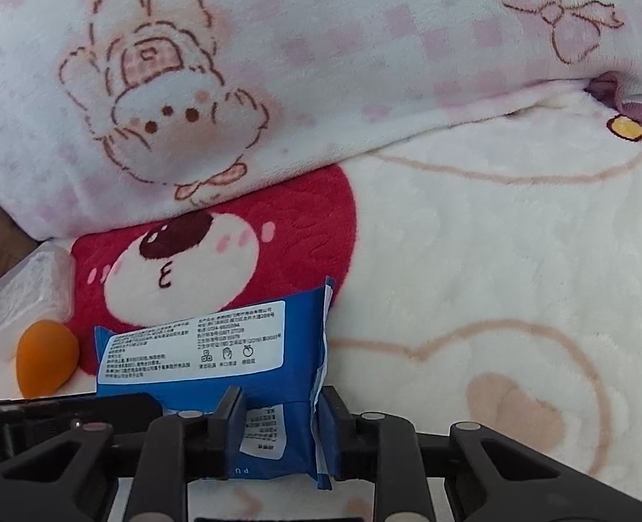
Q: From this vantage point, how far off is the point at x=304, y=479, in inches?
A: 5.8
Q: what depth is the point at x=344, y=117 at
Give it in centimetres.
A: 22.2
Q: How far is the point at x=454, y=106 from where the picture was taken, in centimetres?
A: 21.7
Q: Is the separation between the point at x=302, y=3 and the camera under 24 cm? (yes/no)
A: Yes.
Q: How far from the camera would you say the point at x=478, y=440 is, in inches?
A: 3.3
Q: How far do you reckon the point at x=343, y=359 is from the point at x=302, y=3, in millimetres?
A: 163
